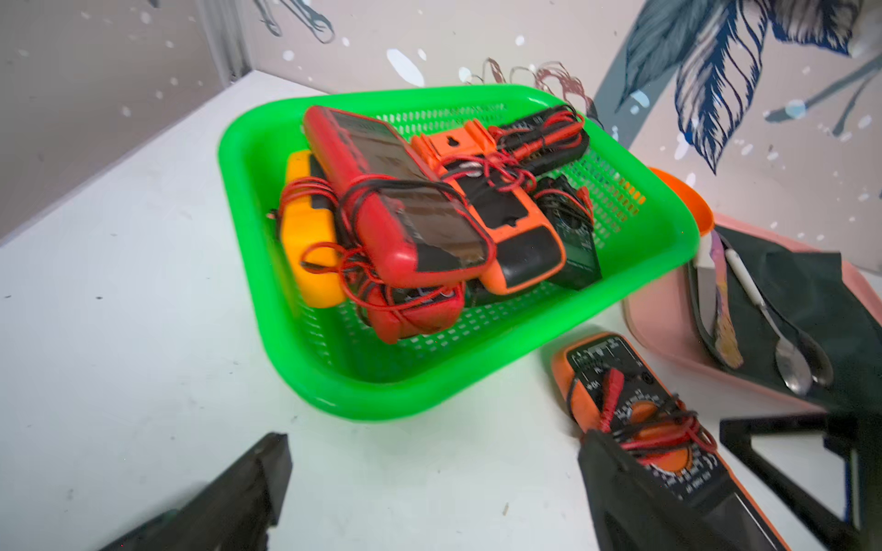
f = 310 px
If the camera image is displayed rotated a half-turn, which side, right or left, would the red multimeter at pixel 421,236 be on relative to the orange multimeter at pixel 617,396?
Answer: right
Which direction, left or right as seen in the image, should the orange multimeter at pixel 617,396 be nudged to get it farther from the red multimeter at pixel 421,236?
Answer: right
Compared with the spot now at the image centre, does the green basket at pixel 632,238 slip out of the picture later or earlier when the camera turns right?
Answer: later
